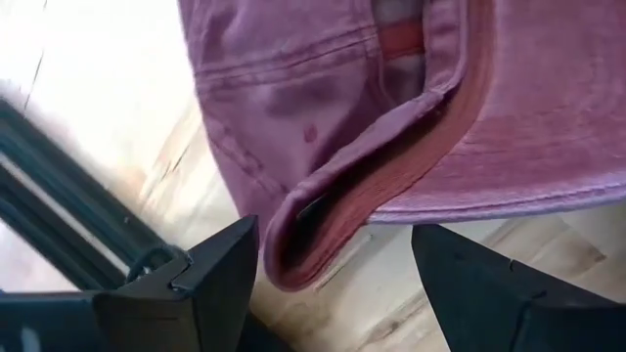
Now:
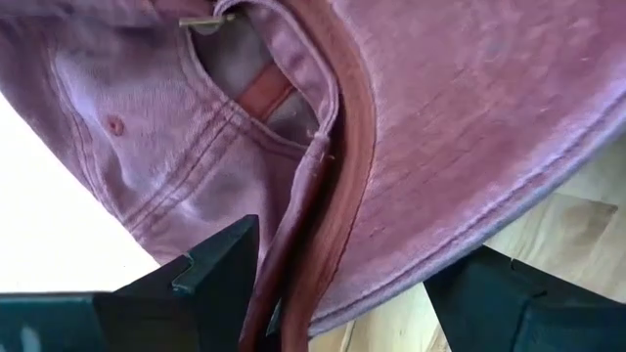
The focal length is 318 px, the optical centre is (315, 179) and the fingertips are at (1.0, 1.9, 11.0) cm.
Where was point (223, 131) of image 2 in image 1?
[355, 46]
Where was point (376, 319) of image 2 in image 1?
[365, 269]
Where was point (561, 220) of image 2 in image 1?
[561, 248]
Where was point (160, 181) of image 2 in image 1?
[265, 55]
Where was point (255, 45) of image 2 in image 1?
out of view
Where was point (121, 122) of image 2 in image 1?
out of view
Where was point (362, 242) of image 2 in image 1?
[439, 178]
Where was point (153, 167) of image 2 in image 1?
[271, 38]
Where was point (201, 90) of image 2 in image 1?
[357, 3]
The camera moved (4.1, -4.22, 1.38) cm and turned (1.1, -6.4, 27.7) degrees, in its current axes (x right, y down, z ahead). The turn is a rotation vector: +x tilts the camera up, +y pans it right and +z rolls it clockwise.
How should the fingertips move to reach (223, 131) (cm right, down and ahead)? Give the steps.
Same point in image 1: (355, 46)
Lens distortion: small
Corrected for the turn = (355, 46) rotated by (-1.1, 6.4, -27.7) degrees = (324, 40)
Shift in x = 324 - 223 = 101 px
Pixels from centre = 324 - 315 = 9 px
Depth = (focal length * move right - pixels from centre * move ahead) / shift = (318 * 4.1 - 9 * 1.38) / 101 = (1303.8 - 12.42) / 101 = 1291.38 / 101 = 12.8 cm
Right of the camera = (x - centre x) * depth / focal length = (223 - 315) * 12.8 / 318 = -3.7 cm
Down from the camera = (y - centre y) * depth / focal length = (131 - 179) * 12.8 / 318 = -1.9 cm
From the fingertips = (right, down, depth) - fingertips = (-3.7, -1.9, 12.8) - (1.0, 1.9, 11.0) = (-4.7, -3.8, 1.8) cm
Between the fingers? no
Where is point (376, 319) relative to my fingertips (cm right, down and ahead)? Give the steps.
Same point in image 1: (365, 269)
Lens distortion: small
Corrected for the turn = (365, 269) rotated by (-1.1, 6.4, -27.7) degrees = (441, 235)
Shift in y = 235 - 319 = -84 px
Pixels from centre = 235 - 179 = 56 px
Depth = (focal length * move down - pixels from centre * move ahead) / shift = (318 * (-4.22) - 56 * 1.38) / (-84) = (-1341.96 - 77.28) / (-84) = -1419.24 / (-84) = 16.9 cm
Right of the camera = (x - centre x) * depth / focal length = (376 - 315) * 16.9 / 318 = 3.2 cm
Down from the camera = (y - centre y) * depth / focal length = (319 - 179) * 16.9 / 318 = 7.4 cm
From the fingertips = (right, down, depth) - fingertips = (3.2, 7.4, 16.9) - (1.0, 1.9, 11.0) = (2.2, 5.5, 5.9) cm
Between the fingers? no
